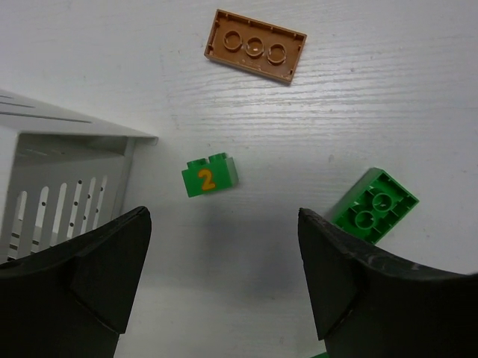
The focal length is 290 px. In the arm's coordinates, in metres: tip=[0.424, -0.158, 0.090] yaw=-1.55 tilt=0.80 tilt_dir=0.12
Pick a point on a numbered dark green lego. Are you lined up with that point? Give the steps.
Numbered dark green lego: at (205, 177)
Spot straight below the gripper: (238, 193)
Gap right in the picture: about -0.019 m
Gap up in the picture: about 0.015 m
Picture right, in the arm's axes = (cos(yaw), sin(yaw)) = (cos(-1.55), sin(-1.55)) = (0.021, -1.000)
Picture up, in the arm's axes = (-sin(yaw), cos(yaw)) = (1.000, 0.021)
Move = gap right * picture right + gap up * picture up = -0.019 * (0.021, -1.000) + 0.015 * (1.000, 0.021) = (0.015, 0.019) m
Target = tip + move = (0.424, -0.158) + (0.015, 0.019) = (0.439, -0.139) m
Length of the move = sqrt(0.015^2 + 0.019^2) = 0.024 m
Lined up (within 0.02 m)? 0.024 >= 0.02, so no
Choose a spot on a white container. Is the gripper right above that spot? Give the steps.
White container: at (65, 159)
Spot straight below the gripper: (238, 193)
Gap right in the picture: about -0.083 m
Gap up in the picture: about 0.028 m
Picture right, in the arm's axes = (cos(yaw), sin(yaw)) = (cos(-1.55), sin(-1.55)) = (0.021, -1.000)
Picture up, in the arm's axes = (-sin(yaw), cos(yaw)) = (1.000, 0.021)
Move = gap right * picture right + gap up * picture up = -0.083 * (0.021, -1.000) + 0.028 * (1.000, 0.021) = (0.026, 0.084) m
Target = tip + move = (0.424, -0.158) + (0.026, 0.084) = (0.450, -0.074) m
Length of the move = sqrt(0.026^2 + 0.084^2) = 0.088 m
Lined up (within 0.02 m)? 0.088 >= 0.02, so no
